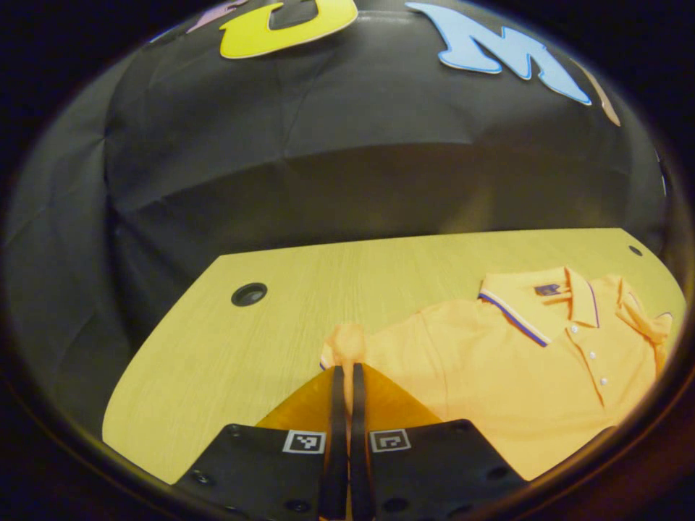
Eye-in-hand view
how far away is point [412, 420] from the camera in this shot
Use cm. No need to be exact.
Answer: about 7 cm
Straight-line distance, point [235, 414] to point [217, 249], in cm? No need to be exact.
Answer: about 42 cm
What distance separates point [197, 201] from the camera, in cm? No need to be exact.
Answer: about 41 cm
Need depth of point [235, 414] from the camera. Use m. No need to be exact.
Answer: about 0.14 m
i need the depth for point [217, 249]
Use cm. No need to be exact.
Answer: about 47 cm
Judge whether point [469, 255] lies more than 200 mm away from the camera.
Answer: yep
